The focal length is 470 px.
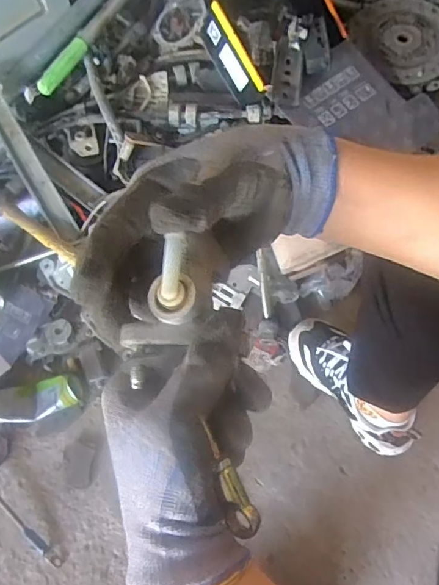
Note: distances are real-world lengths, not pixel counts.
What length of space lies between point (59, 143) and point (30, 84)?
0.408 ft

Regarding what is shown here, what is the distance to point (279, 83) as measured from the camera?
0.879 m

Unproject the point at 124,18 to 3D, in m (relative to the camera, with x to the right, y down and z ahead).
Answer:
(-0.195, -0.544, 1.045)

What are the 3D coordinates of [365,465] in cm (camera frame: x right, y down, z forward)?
(24.4, 29.1, 76.1)

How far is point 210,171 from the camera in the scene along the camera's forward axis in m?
0.254

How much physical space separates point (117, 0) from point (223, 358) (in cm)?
103.1

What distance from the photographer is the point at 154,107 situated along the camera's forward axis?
3.053ft

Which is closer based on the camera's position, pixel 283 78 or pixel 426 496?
pixel 426 496

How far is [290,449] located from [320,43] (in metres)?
0.699

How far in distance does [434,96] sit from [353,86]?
0.551ft

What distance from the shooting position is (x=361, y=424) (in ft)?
2.384

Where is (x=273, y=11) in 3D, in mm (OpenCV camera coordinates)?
(94, -490, 928)

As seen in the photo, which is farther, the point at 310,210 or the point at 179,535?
the point at 310,210

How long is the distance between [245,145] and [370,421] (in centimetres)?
56.2

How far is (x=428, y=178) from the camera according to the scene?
306 mm

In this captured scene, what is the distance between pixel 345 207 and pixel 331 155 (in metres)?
0.032

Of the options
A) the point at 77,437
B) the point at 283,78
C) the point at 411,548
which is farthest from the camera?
the point at 283,78

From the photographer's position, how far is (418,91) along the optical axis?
931 millimetres

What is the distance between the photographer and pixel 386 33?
38.95 inches

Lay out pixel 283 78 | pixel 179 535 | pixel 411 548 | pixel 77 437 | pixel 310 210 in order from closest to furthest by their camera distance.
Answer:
pixel 179 535 → pixel 310 210 → pixel 411 548 → pixel 77 437 → pixel 283 78

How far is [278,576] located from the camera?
2.222ft

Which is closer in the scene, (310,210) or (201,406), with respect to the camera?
(201,406)

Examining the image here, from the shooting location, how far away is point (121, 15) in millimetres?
1049
